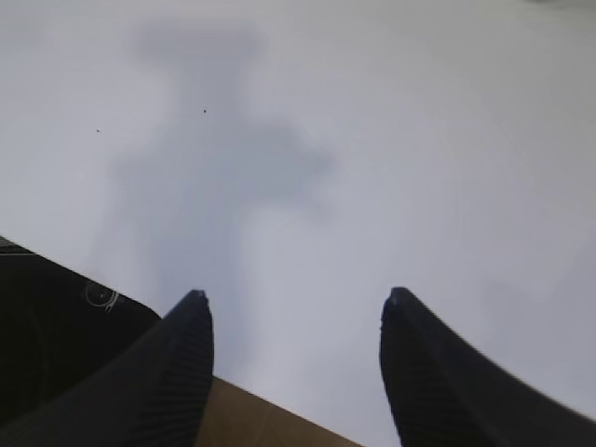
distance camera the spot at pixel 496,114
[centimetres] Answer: 40.8 centimetres
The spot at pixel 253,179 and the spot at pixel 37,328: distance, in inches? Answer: 11.2 inches
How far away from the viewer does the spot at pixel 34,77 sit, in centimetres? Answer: 35.9 centimetres
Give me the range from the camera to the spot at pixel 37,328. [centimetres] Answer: 46.4 centimetres
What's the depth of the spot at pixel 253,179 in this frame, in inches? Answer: 14.7 inches
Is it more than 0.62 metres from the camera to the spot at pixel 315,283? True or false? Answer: False
